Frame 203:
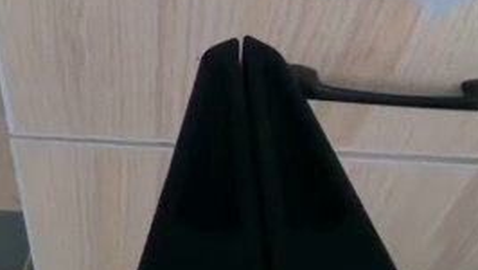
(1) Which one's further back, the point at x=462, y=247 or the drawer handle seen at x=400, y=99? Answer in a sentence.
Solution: The more distant is the point at x=462, y=247.
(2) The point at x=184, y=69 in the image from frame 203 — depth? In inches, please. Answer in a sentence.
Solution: The depth is 12.3 inches.
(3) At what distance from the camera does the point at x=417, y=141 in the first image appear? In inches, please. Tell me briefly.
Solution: 14.5 inches, roughly.
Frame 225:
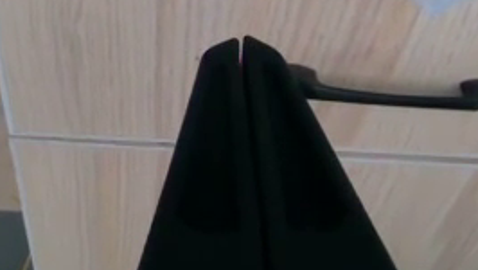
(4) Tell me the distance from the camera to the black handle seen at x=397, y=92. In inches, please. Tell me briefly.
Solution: 13.1 inches, roughly.
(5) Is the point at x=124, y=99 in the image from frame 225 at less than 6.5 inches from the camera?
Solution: nope
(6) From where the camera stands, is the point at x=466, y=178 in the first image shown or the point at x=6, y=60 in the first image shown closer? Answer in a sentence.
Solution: Pretty sure it's the point at x=6, y=60 in the first image shown.
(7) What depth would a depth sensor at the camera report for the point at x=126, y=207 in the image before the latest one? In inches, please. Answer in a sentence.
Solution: The camera is 15.8 inches from the point at x=126, y=207 in the image before the latest one.
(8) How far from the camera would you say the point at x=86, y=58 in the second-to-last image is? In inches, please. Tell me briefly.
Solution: 11.8 inches, roughly.
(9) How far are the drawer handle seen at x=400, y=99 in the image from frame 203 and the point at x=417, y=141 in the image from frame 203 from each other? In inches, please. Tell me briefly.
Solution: Roughly 2.1 inches in a straight line.
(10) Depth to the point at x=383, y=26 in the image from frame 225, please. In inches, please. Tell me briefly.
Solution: Depth: 11.8 inches.
